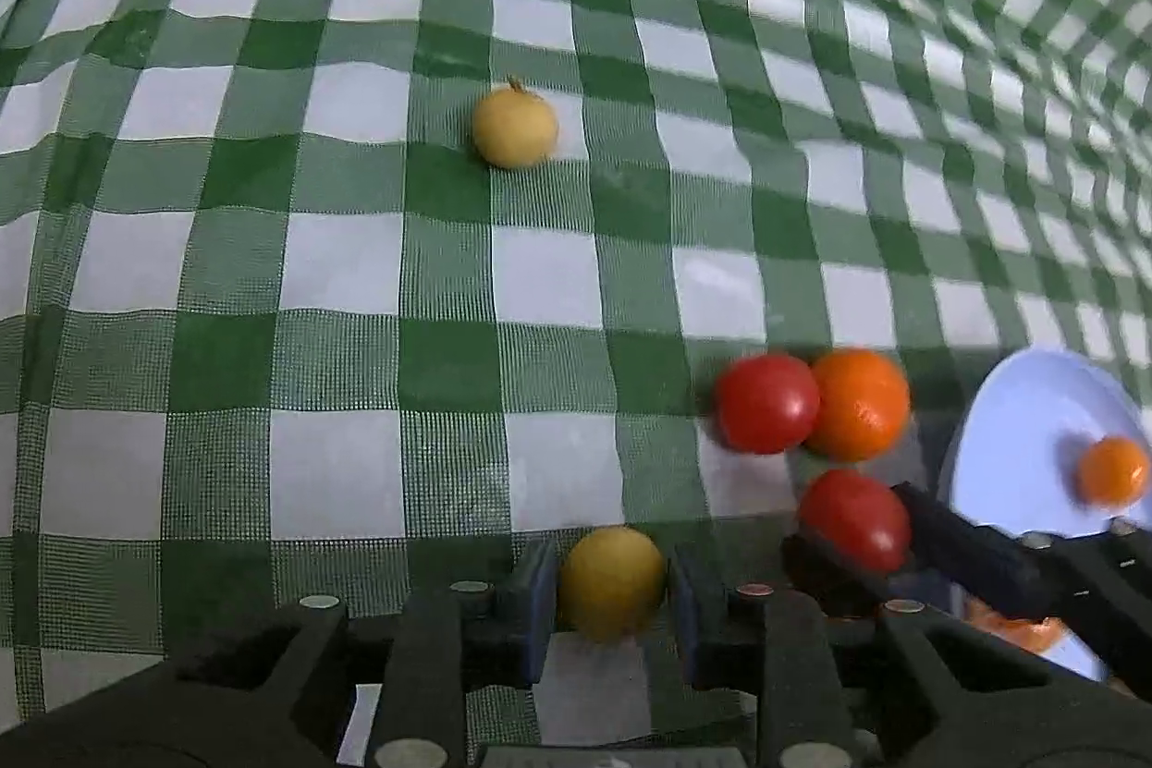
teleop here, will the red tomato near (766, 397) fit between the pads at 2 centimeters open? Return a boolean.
false
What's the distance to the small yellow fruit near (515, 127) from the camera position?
~19.4 centimeters
